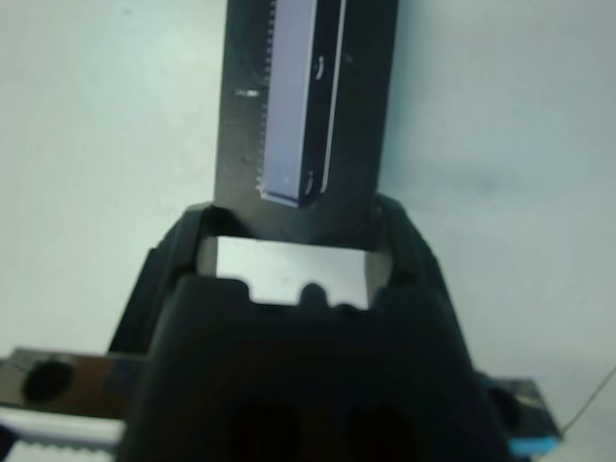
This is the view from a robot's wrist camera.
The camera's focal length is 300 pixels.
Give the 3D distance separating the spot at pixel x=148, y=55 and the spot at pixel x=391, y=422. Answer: 17.3 centimeters.
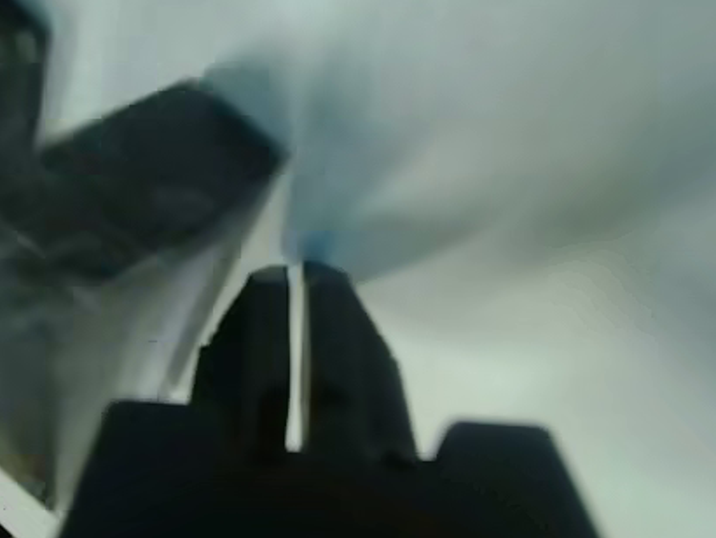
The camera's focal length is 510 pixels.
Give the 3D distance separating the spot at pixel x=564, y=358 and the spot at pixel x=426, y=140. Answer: 4.9 centimeters.
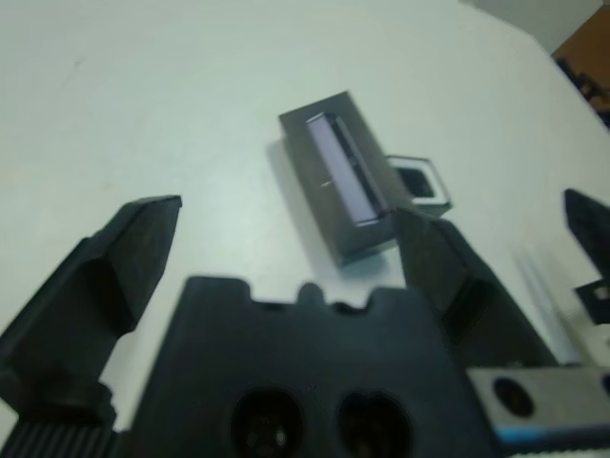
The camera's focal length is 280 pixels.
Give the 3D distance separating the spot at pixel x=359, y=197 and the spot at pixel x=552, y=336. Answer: 20.8 centimeters.
